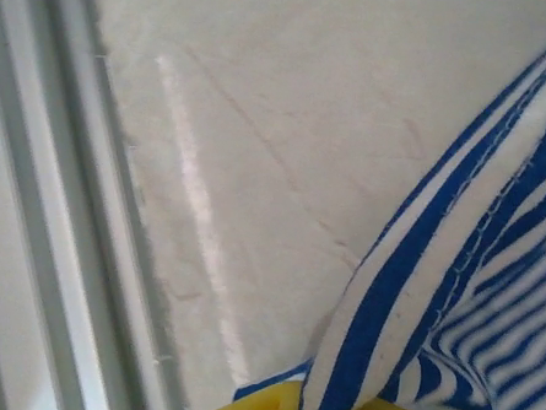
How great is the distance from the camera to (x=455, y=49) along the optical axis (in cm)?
14.6

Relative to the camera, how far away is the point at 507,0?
0.143 metres

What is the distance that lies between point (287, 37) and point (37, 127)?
0.092 meters

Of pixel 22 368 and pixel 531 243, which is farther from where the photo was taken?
pixel 22 368

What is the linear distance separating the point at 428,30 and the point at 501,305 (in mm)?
87

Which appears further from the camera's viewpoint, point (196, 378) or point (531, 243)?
point (196, 378)

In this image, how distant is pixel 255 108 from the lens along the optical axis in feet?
0.518

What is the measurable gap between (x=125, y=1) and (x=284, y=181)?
83 millimetres

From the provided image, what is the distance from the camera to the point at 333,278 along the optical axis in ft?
0.491

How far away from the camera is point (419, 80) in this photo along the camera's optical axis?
148mm

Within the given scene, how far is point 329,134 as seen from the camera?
0.500ft

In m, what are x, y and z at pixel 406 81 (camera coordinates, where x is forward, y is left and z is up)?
(0.148, -0.041, 0.038)

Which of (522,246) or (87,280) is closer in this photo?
(522,246)

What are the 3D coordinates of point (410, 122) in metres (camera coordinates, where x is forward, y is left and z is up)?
(0.148, -0.042, 0.025)

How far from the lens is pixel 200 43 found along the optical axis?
6.42 inches

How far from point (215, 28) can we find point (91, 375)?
0.123 metres

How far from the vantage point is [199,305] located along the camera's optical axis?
15.9 cm

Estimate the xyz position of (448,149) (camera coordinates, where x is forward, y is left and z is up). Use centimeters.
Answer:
(14.3, -5.3, 1.7)

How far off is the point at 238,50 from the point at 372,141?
5.3 centimetres

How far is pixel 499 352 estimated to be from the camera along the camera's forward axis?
139 mm

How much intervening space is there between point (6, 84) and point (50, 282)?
72 millimetres
